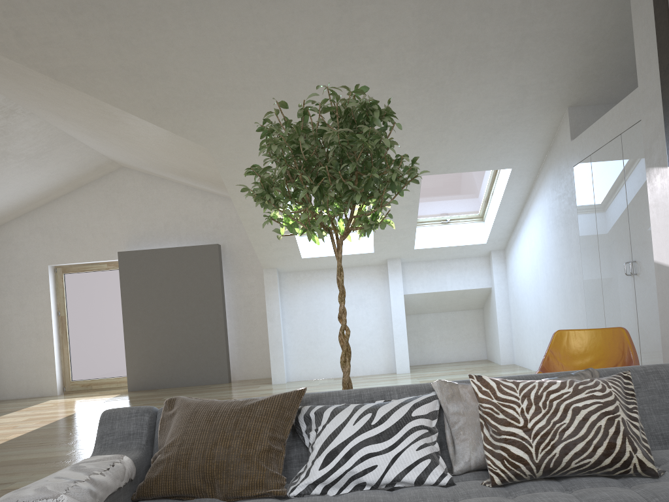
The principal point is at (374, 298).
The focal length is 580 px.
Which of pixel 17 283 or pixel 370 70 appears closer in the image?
pixel 370 70

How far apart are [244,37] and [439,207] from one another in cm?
406

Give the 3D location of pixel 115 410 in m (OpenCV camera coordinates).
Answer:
(-1.00, 0.43, 2.24)

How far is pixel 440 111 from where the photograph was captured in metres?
5.72

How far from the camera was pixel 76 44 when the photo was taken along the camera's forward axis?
4.63 metres

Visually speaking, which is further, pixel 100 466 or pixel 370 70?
pixel 370 70

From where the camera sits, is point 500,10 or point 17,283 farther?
point 17,283

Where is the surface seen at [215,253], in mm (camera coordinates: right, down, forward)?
(-2548, -736, 9310)

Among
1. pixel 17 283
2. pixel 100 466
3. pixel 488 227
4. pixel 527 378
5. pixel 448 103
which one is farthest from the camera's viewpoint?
pixel 17 283

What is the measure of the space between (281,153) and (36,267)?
865 cm

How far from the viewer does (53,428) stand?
244 inches

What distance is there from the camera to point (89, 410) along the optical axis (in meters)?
7.43

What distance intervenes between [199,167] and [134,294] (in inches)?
119

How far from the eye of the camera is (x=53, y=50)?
466 cm

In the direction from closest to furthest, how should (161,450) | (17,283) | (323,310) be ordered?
(161,450), (323,310), (17,283)

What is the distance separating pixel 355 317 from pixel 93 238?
4.63m

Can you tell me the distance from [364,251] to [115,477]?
673 centimetres

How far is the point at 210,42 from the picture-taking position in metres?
4.72

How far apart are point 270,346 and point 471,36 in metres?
5.28

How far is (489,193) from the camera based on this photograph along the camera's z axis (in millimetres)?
7863

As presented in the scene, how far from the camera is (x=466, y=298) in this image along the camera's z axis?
9166 mm

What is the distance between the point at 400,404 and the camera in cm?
206

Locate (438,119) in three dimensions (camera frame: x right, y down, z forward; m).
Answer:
(0.64, -1.80, 5.84)
